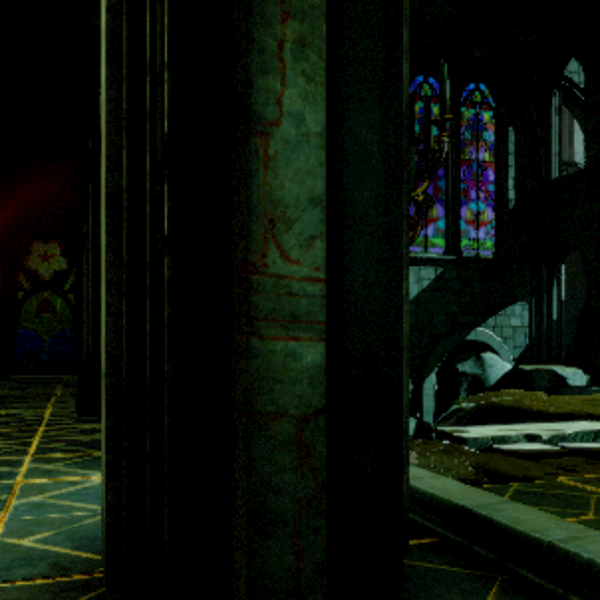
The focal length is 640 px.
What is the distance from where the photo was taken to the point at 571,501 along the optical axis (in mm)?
4908

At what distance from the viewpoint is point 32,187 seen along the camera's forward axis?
49.9 ft

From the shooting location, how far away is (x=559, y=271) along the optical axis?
2460cm

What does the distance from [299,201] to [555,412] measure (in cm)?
903

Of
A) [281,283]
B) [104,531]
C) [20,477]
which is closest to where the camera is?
[281,283]

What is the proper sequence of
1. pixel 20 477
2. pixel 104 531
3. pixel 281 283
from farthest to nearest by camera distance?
pixel 20 477, pixel 104 531, pixel 281 283

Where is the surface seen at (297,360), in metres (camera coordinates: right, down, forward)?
(-0.01, 0.18, 1.83)

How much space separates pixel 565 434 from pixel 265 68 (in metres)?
7.61

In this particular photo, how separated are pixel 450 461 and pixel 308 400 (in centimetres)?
480

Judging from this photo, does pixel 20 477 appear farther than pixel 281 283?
Yes

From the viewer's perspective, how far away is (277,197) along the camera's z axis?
1.84 m

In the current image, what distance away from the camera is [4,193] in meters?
13.2

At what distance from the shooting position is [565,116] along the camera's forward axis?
32073 millimetres

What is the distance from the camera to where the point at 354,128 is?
2127mm

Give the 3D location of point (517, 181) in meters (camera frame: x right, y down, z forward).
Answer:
(8.11, -4.35, 24.57)

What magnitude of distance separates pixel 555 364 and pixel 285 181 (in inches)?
969

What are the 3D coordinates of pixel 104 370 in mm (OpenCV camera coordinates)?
(-719, 262, 2287)

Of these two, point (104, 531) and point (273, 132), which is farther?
point (104, 531)

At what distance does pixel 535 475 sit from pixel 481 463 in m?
0.79

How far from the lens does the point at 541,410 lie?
9855 millimetres

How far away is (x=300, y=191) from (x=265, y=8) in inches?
20.6

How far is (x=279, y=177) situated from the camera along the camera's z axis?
1.85 metres

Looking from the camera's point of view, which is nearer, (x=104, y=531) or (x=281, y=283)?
(x=281, y=283)
